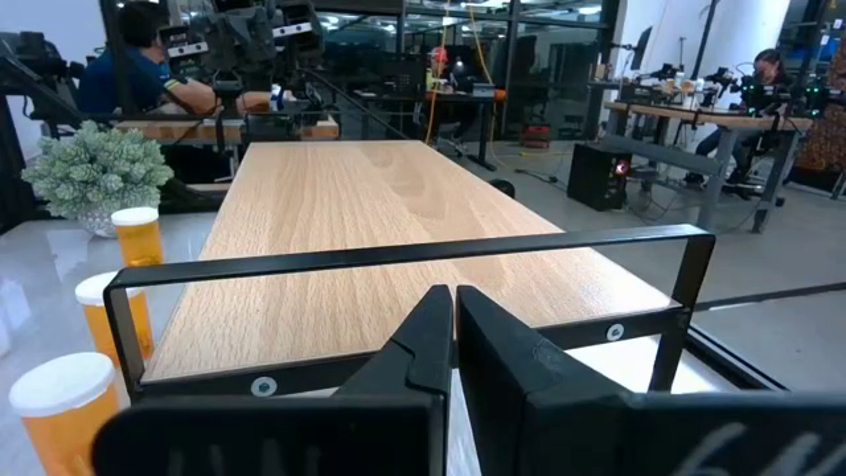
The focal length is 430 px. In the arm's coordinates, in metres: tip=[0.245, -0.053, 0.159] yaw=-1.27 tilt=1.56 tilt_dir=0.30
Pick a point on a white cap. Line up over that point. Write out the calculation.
White cap: pixel (69, 381)
Going straight down, the gripper lands at: (452, 401)
Offset right in the image: about -0.198 m
Offset up in the image: about 0.092 m
Image right, in the arm's axes = (cos(yaw), sin(yaw)) = (cos(-1.27), sin(-1.27)) = (0.296, -0.955)
Image up, in the arm's axes = (-sin(yaw), cos(yaw)) = (0.955, 0.296)
Move = offset right * image right + offset up * image up = -0.198 * (0.296, -0.955) + 0.092 * (0.955, 0.296) = (0.029, 0.216) m
Goal = tip + move = (0.245, -0.053) + (0.029, 0.216) = (0.274, 0.163) m
Length of the move = sqrt(0.029^2 + 0.216^2) = 0.218 m
Already lined up (within 0.02 m)? 0.218 >= 0.02, so no
